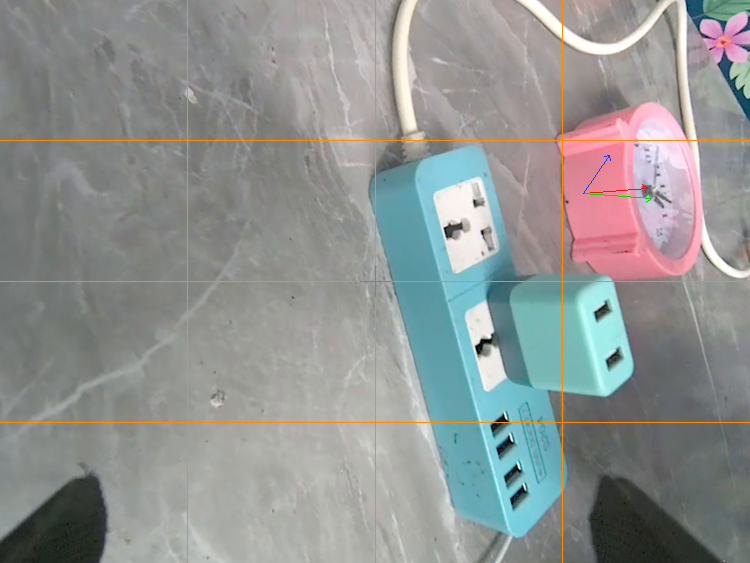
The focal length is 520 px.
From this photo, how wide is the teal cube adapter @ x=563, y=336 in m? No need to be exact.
0.04 metres
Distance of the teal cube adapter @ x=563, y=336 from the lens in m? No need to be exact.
Roughly 0.20 metres.
